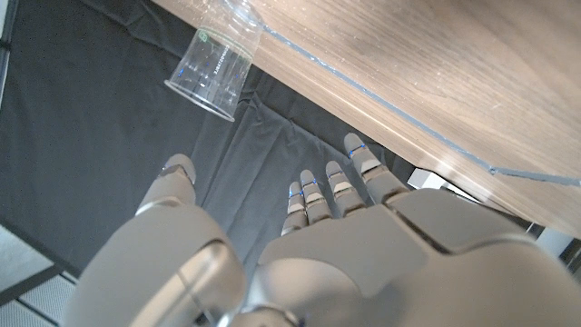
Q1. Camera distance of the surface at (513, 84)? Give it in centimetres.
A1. 13.1 centimetres

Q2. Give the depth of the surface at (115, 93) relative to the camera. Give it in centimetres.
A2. 60.7 centimetres

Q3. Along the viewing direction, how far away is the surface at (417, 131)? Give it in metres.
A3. 0.305 metres

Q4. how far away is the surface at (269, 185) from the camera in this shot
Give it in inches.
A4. 22.4 inches

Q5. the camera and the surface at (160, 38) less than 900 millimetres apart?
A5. yes

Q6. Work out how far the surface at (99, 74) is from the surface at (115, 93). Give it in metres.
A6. 0.072 metres

